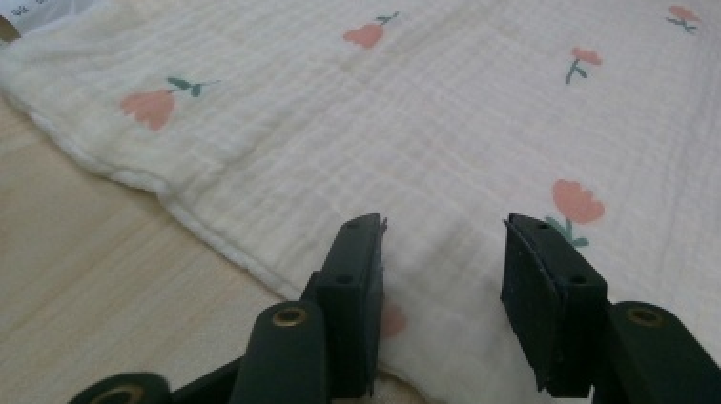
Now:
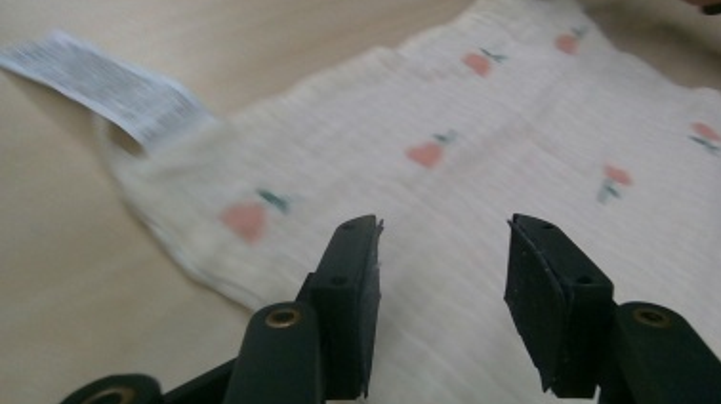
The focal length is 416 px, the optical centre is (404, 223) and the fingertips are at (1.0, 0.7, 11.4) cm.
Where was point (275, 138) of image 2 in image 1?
[187, 23]
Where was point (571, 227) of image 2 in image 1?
[535, 106]
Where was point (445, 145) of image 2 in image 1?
[388, 27]
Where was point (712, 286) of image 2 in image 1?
[692, 160]
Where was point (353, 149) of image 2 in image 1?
[281, 33]
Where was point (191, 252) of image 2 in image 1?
[82, 140]
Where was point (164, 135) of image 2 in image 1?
[45, 15]
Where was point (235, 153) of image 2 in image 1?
[138, 39]
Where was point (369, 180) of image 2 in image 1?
[299, 63]
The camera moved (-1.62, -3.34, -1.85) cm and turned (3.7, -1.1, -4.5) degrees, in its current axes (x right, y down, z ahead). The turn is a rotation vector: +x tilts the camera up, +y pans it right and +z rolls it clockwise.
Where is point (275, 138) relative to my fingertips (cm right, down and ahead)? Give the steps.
Same point in image 1: (187, 23)
Lens distortion: small
With the camera's turn undone = (187, 23) rotated by (-3.7, 1.1, 4.5) degrees = (218, 41)
Disparity in y = 41 - 138 = -97 px
Pixels from centre = 41 - 223 = -182 px
Depth = (focal length * move down - pixels from centre * move ahead) / disparity = (416 * (-3.34) - (-182) * (-1.85)) / (-97) = (-1389.44 - 336.7) / (-97) = -1726.14 / (-97) = 17.8 cm
Right of the camera = (x - centre x) * depth / focal length = (275 - 404) * 17.8 / 416 = -5.5 cm
Down from the camera = (y - centre y) * depth / focal length = (138 - 223) * 17.8 / 416 = -3.6 cm
Offset = (right, down, depth) - fingertips = (-5.5, -3.6, 17.8) - (1.0, 0.7, 11.4) = (-6.5, -4.3, 6.4) cm
Is that point where the fingertips would close? no
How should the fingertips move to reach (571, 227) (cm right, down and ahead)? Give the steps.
Same point in image 1: (535, 106)
Lens distortion: small
With the camera's turn undone = (535, 106) rotated by (-3.7, 1.1, 4.5) degrees = (549, 145)
Disparity in y = 145 - 227 = -82 px
Pixels from centre = 145 - 223 = -78 px
Depth = (focal length * move down - pixels from centre * move ahead) / disparity = (416 * (-3.34) - (-78) * (-1.85)) / (-82) = (-1389.44 - 144.3) / (-82) = -1533.74 / (-82) = 18.7 cm
Right of the camera = (x - centre x) * depth / focal length = (571 - 404) * 18.7 / 416 = 7.5 cm
Down from the camera = (y - centre y) * depth / focal length = (227 - 223) * 18.7 / 416 = 0.2 cm
Offset = (right, down, depth) - fingertips = (7.5, 0.2, 18.7) - (1.0, 0.7, 11.4) = (6.5, -0.5, 7.3) cm
Is that point where the fingertips would close? no
